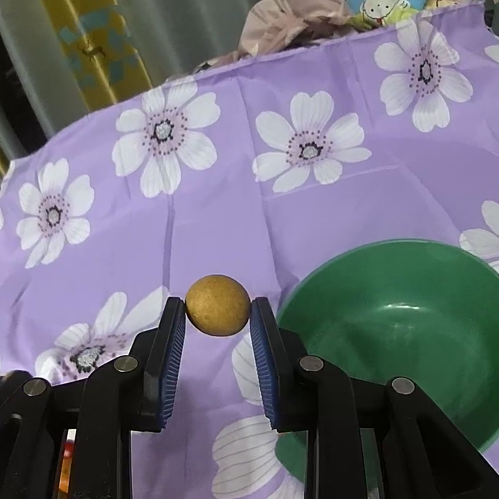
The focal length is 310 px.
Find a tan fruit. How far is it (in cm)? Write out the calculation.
Location: (217, 305)
Edge pixels: (185, 305), (250, 305)
Size in pixels = 250 - 185 = 65 px
True size ≈ 2.5 cm
Distance from the camera = focal length * true size / size in pixels = 310 * 2.5 / 65 = 11.9 cm
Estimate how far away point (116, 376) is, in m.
0.071
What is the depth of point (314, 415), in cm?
6.3
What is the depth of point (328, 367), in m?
0.075
